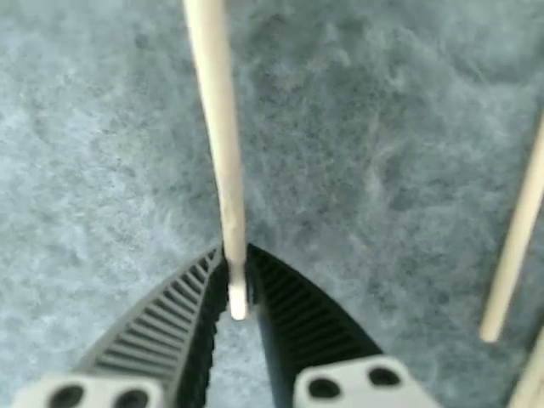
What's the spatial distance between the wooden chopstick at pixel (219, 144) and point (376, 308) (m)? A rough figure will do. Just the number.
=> 0.07
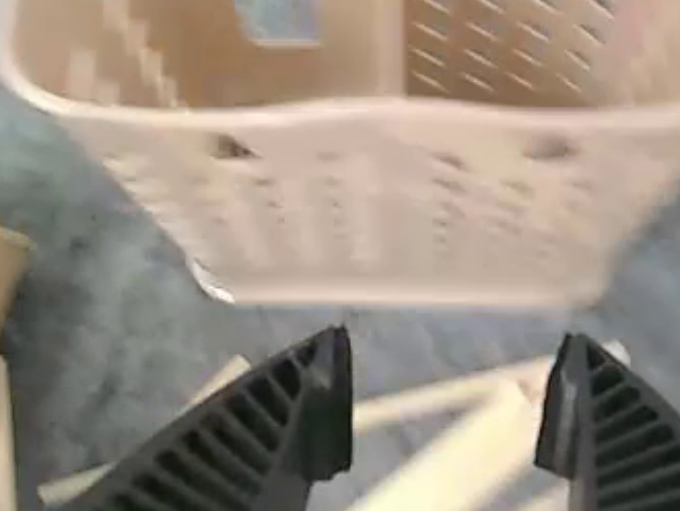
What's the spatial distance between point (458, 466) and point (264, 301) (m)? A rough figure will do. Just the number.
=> 0.09
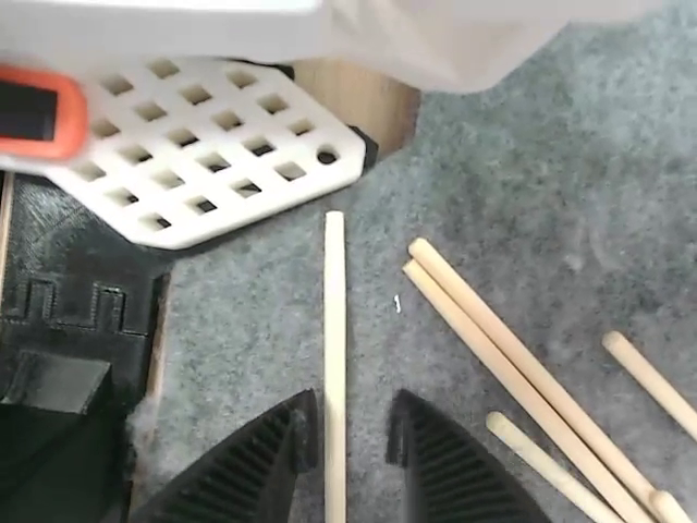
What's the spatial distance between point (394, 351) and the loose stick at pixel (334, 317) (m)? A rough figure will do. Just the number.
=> 0.02
